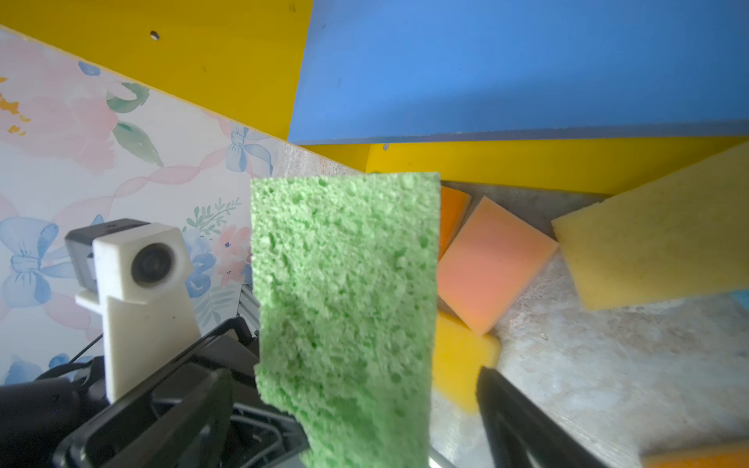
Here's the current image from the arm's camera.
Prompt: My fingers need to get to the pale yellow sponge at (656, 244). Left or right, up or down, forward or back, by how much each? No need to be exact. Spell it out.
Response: right eight inches, up zero inches and forward three inches

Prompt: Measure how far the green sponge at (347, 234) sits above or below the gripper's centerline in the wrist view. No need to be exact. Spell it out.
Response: up two inches

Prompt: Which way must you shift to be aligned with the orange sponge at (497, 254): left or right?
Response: right

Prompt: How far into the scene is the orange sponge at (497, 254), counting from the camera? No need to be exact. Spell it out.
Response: nine inches

